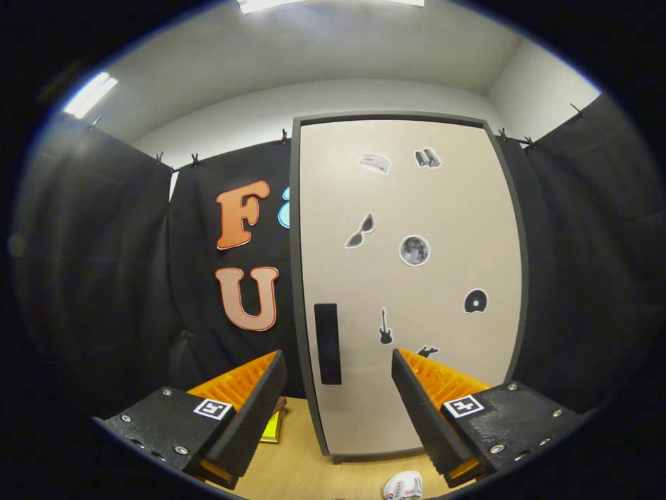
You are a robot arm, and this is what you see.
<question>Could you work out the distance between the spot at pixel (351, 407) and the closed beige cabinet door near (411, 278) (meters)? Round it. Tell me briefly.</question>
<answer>Estimated: 0.27 meters.</answer>
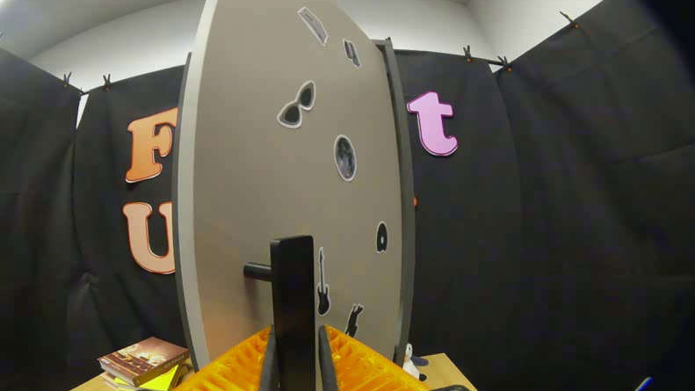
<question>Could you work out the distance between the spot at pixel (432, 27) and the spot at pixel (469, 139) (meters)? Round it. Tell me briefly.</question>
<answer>Estimated: 0.75 meters.</answer>
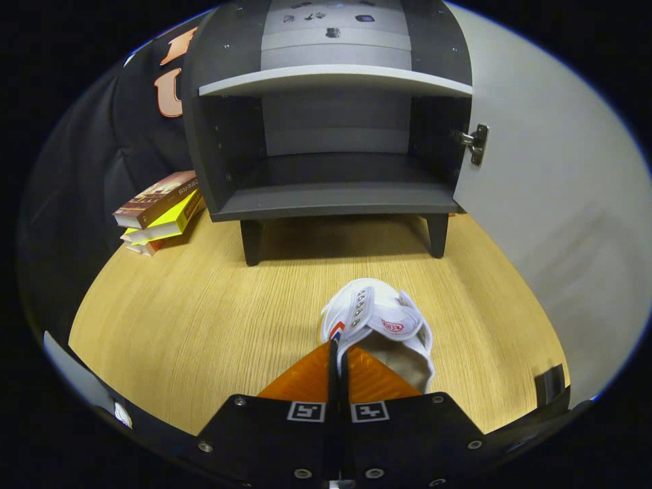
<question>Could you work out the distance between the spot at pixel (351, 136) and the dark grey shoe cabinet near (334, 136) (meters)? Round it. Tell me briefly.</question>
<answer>Estimated: 0.04 meters.</answer>
